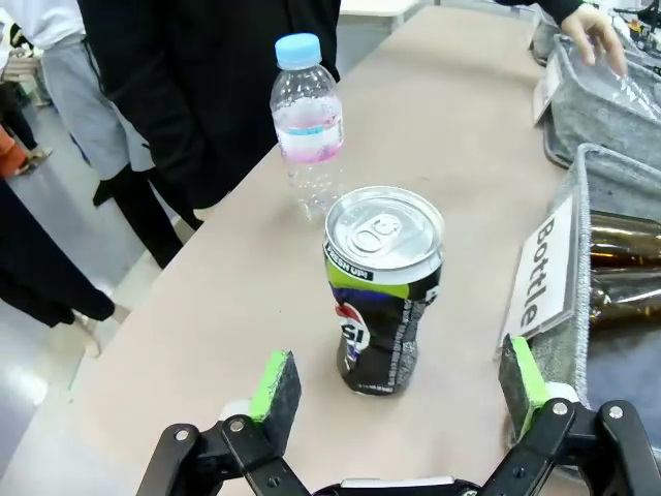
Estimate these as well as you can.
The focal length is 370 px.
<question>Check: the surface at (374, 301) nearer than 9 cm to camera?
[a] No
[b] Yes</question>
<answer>a</answer>
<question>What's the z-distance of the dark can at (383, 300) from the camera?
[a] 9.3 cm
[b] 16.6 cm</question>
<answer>b</answer>
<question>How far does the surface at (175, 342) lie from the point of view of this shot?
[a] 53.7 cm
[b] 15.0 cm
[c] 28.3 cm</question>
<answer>c</answer>
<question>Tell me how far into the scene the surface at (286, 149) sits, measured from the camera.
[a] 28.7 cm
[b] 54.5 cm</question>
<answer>a</answer>
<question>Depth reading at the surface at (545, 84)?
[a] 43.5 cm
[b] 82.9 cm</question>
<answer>a</answer>
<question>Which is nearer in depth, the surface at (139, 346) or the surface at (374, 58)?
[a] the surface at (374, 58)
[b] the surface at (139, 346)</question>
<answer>b</answer>
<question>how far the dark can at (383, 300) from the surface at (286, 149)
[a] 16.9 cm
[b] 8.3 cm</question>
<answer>a</answer>
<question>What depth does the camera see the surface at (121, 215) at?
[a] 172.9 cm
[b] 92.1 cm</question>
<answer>a</answer>
